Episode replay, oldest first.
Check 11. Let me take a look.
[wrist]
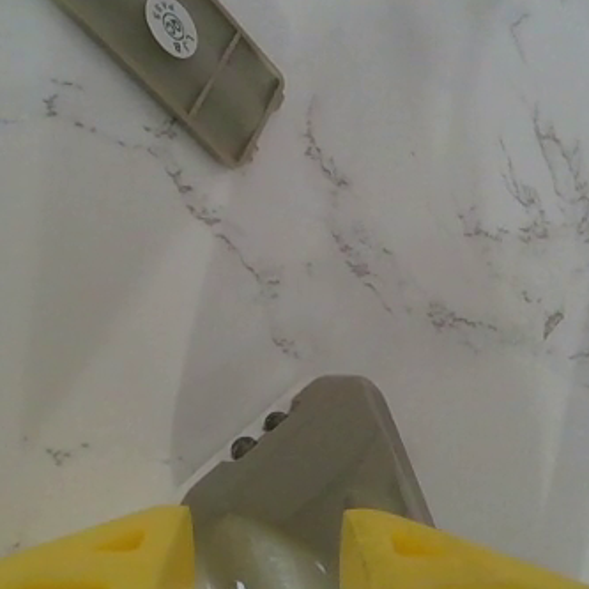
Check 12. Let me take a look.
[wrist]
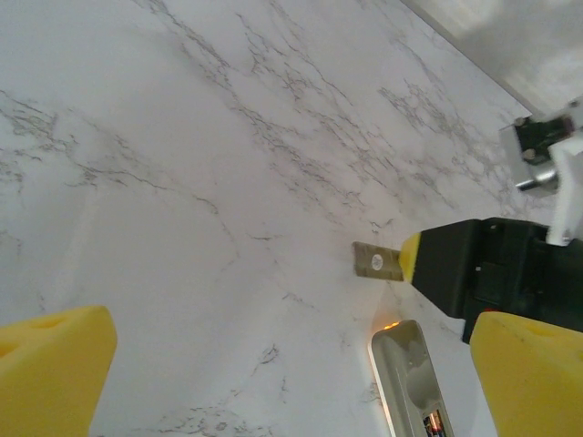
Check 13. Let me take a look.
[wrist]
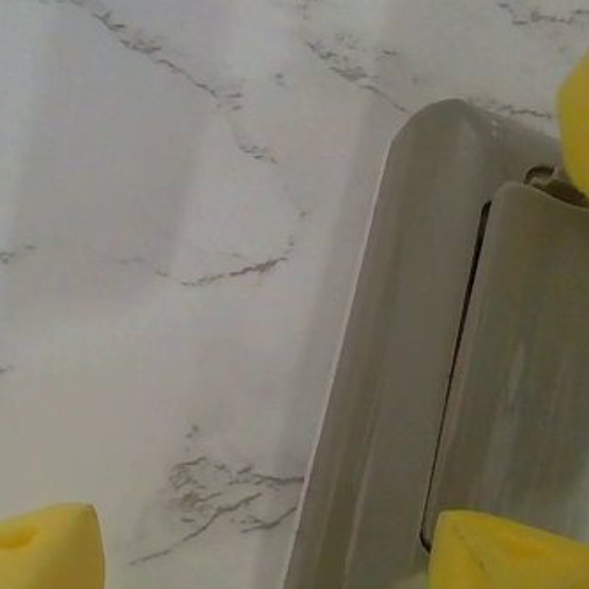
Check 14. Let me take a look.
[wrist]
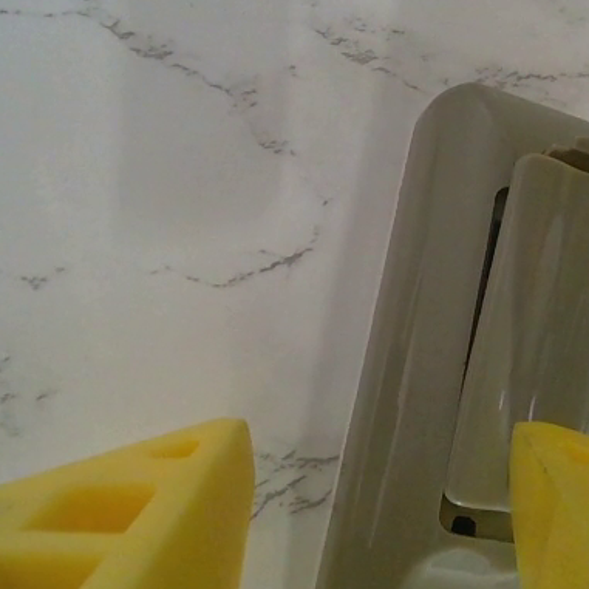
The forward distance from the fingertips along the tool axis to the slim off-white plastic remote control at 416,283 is 1.8cm.
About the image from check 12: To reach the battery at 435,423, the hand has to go right.
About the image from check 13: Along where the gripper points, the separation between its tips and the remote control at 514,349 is 2.1cm.
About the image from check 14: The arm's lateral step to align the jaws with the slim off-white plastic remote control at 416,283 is 0.6cm to the right.
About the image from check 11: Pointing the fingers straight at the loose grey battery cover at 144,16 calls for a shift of 2.1cm to the left and 6.1cm up.
